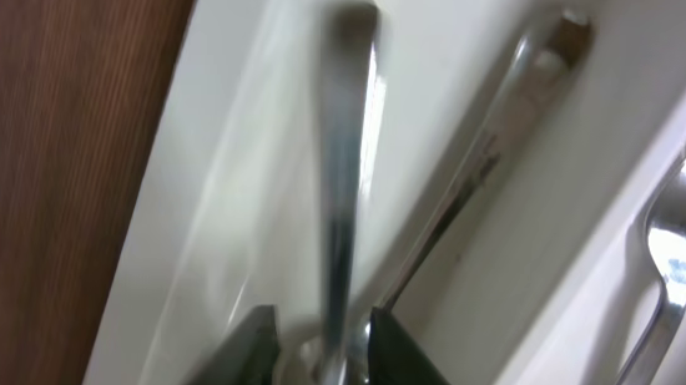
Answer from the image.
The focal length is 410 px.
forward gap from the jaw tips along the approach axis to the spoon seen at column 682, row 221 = 42 millimeters
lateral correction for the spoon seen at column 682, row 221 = Right
